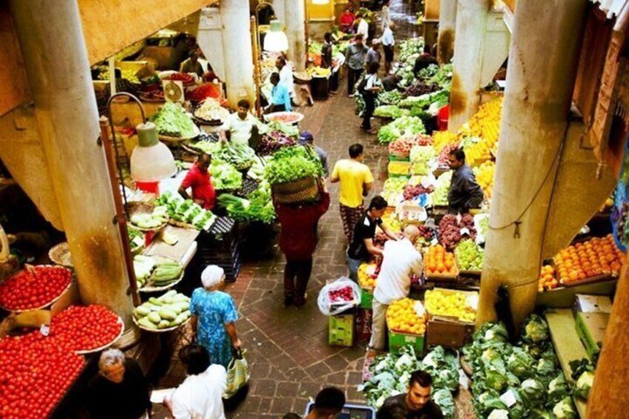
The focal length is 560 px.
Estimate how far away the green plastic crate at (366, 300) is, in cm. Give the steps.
Edge pixels: (367, 289), (365, 309)
Physical size ≈ 25.4 cm
Size in the image = √((367 − 365)² + (309 − 289)²) = 20 px
Distance from the camera = focal length × physical size / size in the image = 560 × 25.4 / 20 = 711.2 cm
